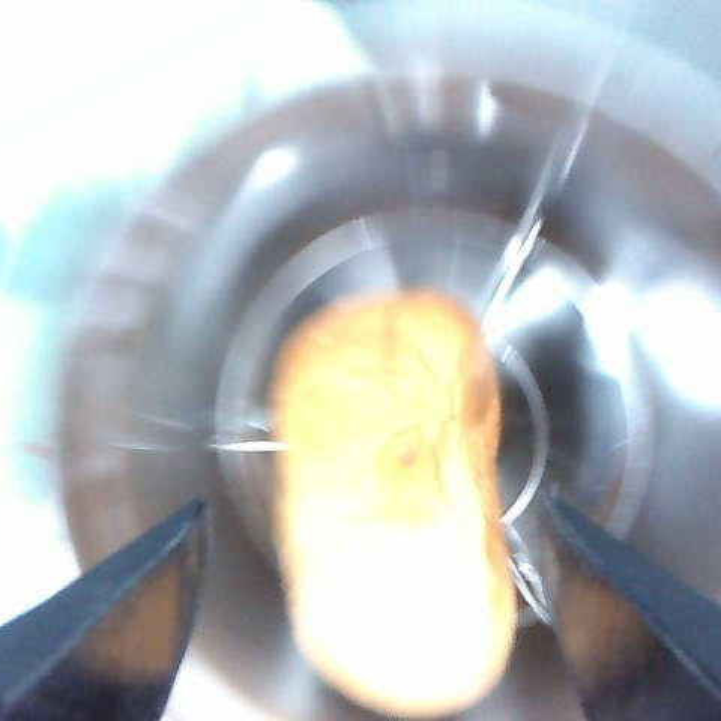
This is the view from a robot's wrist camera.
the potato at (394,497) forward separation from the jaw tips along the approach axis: 0.01 m
